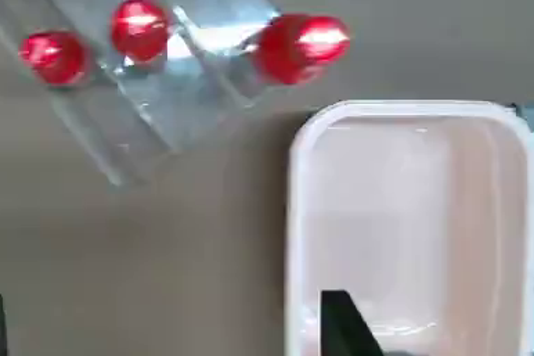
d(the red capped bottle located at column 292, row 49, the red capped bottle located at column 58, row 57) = 8.0 in
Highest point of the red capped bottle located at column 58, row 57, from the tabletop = 8.3 in
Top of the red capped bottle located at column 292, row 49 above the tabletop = 13.1 in
